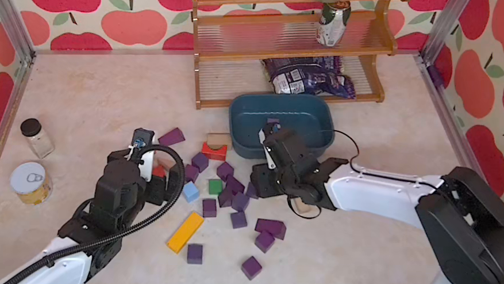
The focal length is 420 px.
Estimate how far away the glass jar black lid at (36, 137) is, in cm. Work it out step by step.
Actual size ≈ 10.7 cm
Edges: (25, 118), (47, 156)
Apparent size = √((47 − 25)² + (156 − 118)²) = 44 px
Depth = focal length × actual size / apparent size = 420 × 10.7 / 44 = 102.1 cm
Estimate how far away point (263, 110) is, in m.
1.083
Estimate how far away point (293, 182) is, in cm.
75.5
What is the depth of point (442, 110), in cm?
113.6
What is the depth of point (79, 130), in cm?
107.3
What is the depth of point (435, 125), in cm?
108.2
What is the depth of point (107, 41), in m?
1.246
